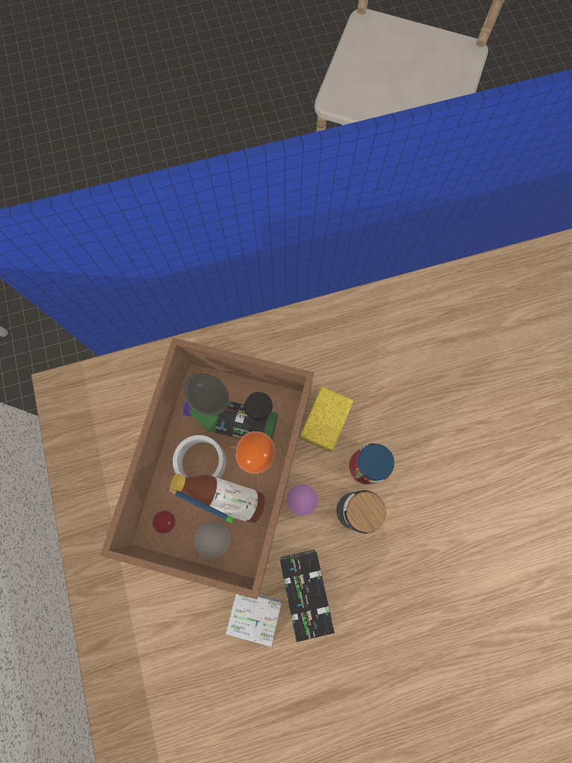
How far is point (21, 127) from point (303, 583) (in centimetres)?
208.2

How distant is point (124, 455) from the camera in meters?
0.93

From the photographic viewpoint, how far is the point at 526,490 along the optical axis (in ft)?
3.01

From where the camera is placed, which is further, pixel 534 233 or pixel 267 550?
pixel 534 233

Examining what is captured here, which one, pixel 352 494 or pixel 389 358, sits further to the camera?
pixel 389 358

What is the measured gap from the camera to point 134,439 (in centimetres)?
94.2

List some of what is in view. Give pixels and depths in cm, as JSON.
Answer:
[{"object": "ball", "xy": [302, 500], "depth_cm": 85.8}, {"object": "bowl", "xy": [206, 394], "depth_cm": 89.3}]

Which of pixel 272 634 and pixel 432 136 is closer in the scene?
pixel 272 634

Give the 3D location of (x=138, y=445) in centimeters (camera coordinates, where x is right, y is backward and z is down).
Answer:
(-24.8, -82.0, 10.7)

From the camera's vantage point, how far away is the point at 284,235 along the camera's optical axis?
1.14 m

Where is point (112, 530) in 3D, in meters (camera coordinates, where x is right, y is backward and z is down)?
(-0.281, -0.786, 0.240)

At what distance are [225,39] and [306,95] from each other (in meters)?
0.45

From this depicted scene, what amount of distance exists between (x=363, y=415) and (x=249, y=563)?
350 mm

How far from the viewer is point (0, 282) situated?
178.8 cm

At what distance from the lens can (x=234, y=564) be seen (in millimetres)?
883

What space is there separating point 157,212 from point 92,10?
1.84 metres

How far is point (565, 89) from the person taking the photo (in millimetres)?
926

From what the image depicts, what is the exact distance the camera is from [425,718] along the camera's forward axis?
2.706ft
